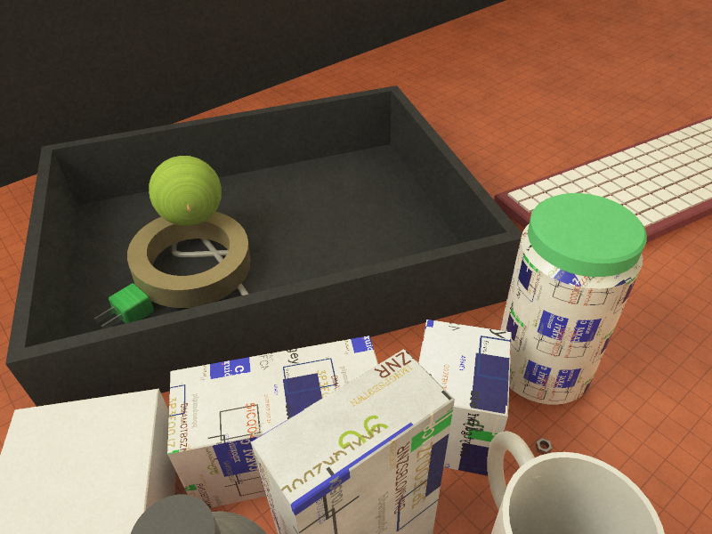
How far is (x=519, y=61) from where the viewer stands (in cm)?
89.5

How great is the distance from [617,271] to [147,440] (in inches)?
12.20

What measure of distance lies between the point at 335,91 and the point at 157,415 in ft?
1.942

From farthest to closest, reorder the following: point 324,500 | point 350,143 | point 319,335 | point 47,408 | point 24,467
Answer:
point 350,143
point 319,335
point 47,408
point 24,467
point 324,500

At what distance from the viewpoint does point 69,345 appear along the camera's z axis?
1.303 ft

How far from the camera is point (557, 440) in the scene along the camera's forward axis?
41.6 centimetres

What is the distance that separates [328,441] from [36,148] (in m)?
0.683

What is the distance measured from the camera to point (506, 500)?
0.276 m

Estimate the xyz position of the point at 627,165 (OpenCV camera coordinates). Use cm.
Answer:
(31.1, -11.5, 64.6)

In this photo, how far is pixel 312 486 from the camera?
0.231 metres

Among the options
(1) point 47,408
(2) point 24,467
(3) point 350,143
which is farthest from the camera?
(3) point 350,143

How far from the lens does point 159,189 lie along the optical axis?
20.00 inches

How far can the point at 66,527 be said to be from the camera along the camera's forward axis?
320 mm

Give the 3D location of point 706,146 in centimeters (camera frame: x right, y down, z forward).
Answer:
(41.5, -14.3, 67.0)

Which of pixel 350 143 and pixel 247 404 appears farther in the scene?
pixel 350 143

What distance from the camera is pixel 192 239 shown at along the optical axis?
590mm

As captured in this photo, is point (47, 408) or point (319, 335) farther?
point (319, 335)

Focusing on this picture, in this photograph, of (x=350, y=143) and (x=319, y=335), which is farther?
(x=350, y=143)

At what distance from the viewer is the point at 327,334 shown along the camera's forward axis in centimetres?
47.1

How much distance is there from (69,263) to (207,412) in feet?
0.966

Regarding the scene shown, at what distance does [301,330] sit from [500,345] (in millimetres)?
161

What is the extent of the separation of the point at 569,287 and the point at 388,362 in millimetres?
142

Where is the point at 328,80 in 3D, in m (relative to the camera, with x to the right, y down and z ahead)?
(-0.041, -0.285, 0.863)
